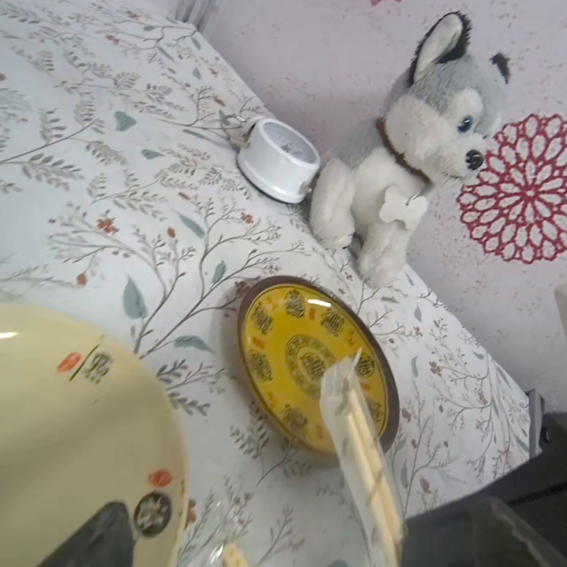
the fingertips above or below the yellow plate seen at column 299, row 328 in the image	below
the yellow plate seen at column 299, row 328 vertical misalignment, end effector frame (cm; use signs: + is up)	-8.4
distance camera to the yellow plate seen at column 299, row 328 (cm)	33.1
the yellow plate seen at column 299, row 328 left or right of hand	left
